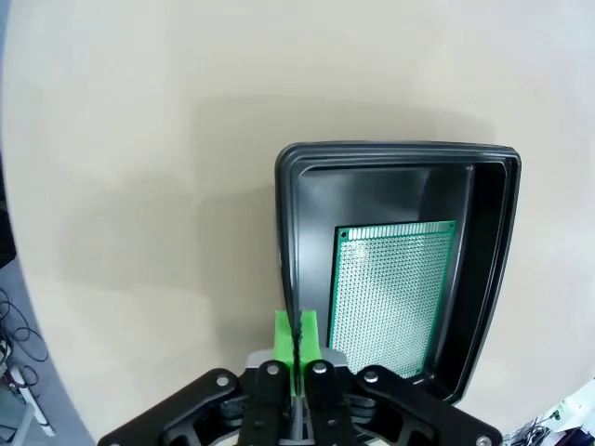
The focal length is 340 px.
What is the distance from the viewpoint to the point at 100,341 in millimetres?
168

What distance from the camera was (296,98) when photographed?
0.496 ft

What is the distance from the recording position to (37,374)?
3.532 feet

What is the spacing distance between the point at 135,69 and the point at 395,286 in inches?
6.69

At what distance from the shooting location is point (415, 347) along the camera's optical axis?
19.4cm

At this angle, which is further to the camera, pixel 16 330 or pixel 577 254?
pixel 16 330

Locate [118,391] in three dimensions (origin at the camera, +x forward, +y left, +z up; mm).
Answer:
(182, 118, -108)

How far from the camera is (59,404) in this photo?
45.39 inches

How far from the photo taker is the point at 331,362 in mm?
112

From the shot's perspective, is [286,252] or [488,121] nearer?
[286,252]

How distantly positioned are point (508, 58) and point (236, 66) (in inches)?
6.63

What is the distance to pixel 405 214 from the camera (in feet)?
0.523

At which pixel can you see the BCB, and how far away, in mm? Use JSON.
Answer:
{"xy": [395, 293], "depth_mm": 174}

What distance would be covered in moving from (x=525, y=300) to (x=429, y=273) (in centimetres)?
14.3

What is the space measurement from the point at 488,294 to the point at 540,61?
167mm

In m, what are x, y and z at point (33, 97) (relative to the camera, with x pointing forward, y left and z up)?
(0.120, 0.131, 0.065)

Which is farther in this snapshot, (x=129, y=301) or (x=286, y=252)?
(x=129, y=301)

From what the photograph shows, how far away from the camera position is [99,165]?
140 millimetres
